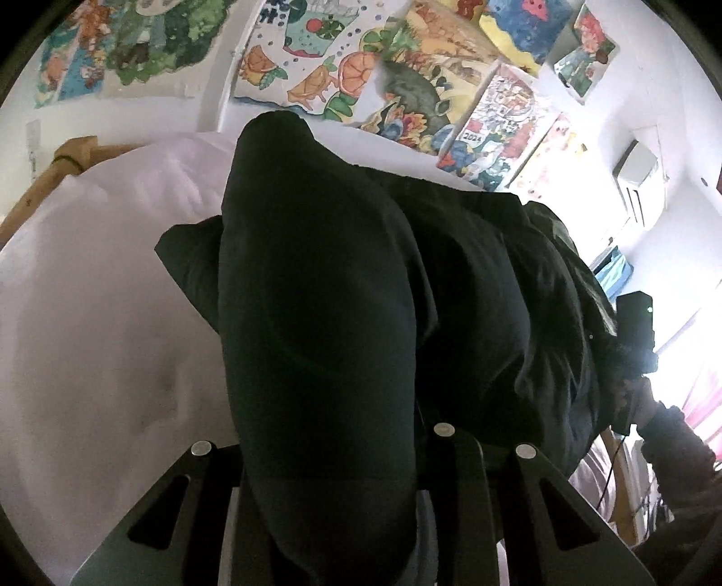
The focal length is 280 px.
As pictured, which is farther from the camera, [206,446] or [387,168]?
[387,168]

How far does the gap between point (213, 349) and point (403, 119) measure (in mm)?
616

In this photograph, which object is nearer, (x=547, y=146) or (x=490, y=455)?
(x=490, y=455)

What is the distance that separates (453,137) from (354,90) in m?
0.296

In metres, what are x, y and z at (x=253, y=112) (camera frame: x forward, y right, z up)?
(0.429, -0.217, 0.386)

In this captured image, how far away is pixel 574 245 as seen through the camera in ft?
2.159

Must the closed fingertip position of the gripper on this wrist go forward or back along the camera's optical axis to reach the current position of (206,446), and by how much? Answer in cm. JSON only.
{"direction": "back", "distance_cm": 6.3}

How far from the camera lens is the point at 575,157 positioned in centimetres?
70.2

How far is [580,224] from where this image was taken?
3.448 ft

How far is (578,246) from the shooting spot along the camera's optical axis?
123.8 cm

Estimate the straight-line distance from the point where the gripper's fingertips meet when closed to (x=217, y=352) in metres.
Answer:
0.145

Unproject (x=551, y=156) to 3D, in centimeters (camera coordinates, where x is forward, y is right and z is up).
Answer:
(68.9, 66.7, 51.5)

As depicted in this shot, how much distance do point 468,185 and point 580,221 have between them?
2.771 feet

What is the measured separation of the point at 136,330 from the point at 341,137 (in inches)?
22.05

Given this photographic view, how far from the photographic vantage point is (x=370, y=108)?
0.497 meters

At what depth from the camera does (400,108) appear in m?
0.509

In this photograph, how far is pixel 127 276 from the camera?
19.1 centimetres

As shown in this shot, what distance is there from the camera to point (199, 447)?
0.067m

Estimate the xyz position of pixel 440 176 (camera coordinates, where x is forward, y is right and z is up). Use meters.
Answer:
(0.700, 0.227, 0.360)

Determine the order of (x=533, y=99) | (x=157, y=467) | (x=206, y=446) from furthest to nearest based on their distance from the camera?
(x=533, y=99) > (x=157, y=467) > (x=206, y=446)

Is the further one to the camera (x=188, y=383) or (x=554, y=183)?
(x=554, y=183)

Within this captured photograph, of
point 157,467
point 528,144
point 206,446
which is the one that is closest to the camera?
point 206,446

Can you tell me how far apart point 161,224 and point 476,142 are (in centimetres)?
75.3

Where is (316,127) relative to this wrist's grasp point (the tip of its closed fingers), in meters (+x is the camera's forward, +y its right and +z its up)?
(0.371, -0.096, 0.415)

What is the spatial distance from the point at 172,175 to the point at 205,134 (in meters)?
0.161

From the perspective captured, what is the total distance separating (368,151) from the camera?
23.17 inches

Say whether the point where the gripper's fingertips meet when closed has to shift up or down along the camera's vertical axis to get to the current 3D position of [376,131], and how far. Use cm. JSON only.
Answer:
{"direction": "up", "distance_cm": 43.4}
